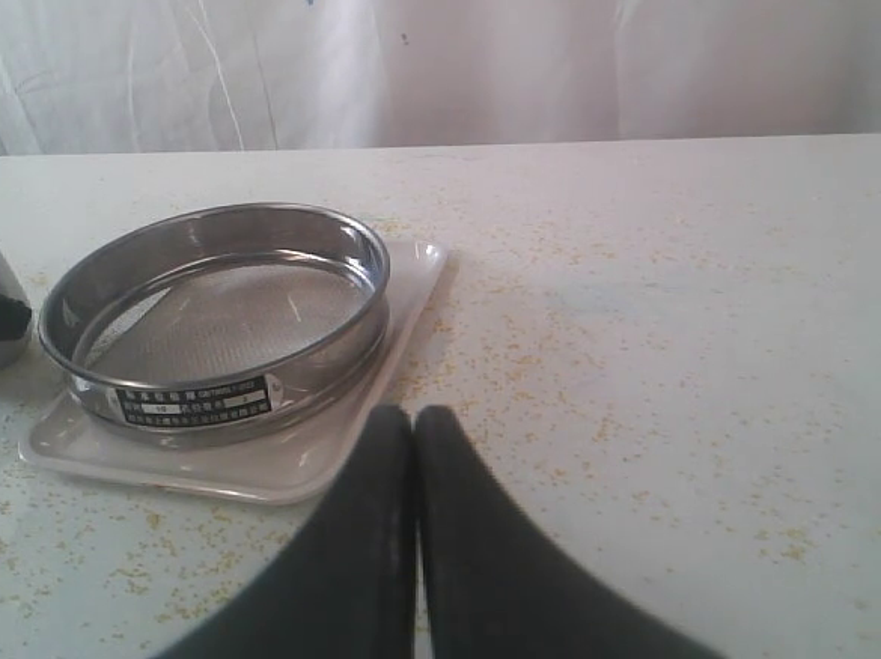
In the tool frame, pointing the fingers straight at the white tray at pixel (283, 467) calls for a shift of 2 inches to the left and 6 inches down.
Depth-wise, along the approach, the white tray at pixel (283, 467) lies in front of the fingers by 9 inches.
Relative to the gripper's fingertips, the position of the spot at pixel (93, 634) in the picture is lower.
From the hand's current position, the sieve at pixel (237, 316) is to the left.
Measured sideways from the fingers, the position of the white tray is 2 inches to the left.
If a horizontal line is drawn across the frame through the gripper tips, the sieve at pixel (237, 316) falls above it.
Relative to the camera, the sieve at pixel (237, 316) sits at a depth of 20 inches.
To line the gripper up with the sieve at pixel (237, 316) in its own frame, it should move 4 inches to the left and 5 inches down.
